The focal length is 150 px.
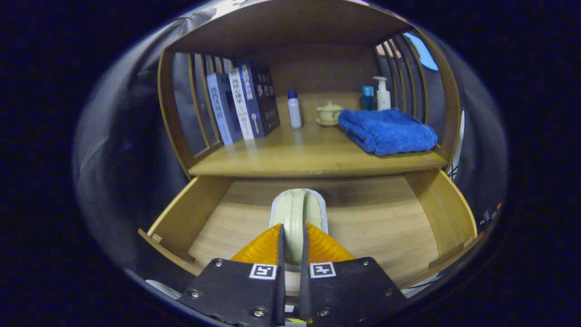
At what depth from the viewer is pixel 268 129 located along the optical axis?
1.369 ft

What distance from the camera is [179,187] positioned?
52.7 cm

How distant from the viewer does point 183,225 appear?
0.707 ft

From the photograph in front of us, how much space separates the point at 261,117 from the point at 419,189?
17.52 inches

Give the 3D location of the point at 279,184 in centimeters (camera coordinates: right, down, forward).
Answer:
(-3.6, 4.5, 38.1)

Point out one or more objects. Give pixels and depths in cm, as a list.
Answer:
- blue container (367, 97): 34.7 cm
- saucer (328, 124): 39.0 cm
- wooden drawer (399, 231): 19.8 cm
- blue cap (292, 94): 38.0 cm
- pale green brush (297, 213): 14.6 cm
- folded blue towel (386, 131): 20.0 cm

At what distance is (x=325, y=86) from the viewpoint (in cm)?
41.7

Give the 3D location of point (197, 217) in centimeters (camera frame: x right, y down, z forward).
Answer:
(-21.0, 12.0, 26.1)

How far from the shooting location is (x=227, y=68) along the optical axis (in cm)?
37.6

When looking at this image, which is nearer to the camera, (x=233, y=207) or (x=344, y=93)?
(x=233, y=207)

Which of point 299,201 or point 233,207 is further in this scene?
point 233,207

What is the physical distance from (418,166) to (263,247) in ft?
0.836

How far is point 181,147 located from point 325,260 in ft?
1.090

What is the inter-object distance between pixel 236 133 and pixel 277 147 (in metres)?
0.171

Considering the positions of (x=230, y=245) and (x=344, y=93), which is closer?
(x=230, y=245)

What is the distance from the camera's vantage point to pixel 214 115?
34.7 cm

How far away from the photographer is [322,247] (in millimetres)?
95

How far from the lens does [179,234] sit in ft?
0.649
